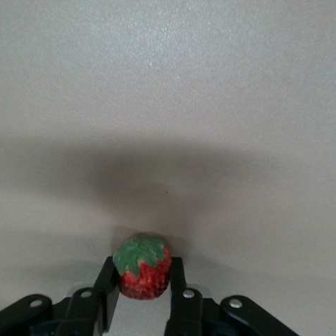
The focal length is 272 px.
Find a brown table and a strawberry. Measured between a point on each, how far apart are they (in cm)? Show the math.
Brown table: pixel (158, 105), depth: about 13.7 cm
Strawberry: pixel (142, 266), depth: about 13.7 cm
Offset in the image plane: about 8.2 cm
Depth offset = 13.7 - 13.7 = 0.0 cm
Total distance = sqrt(offset in the image plane^2 + depth offset^2) = sqrt(8.2^2 + 0.0^2) = 8.2 cm
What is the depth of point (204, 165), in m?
0.14
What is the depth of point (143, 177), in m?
0.15
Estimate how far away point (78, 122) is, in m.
0.14
